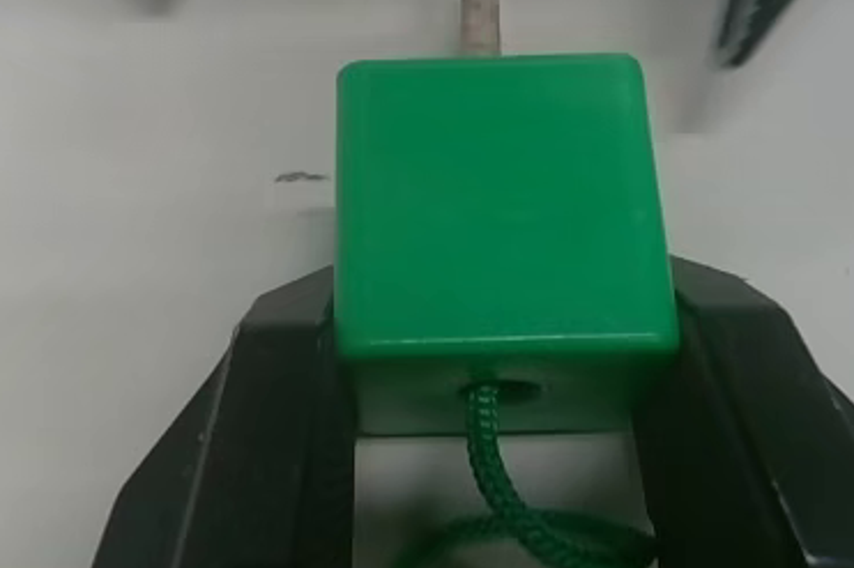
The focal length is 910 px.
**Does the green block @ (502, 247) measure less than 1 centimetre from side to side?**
No.

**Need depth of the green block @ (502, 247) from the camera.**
0.076 metres.

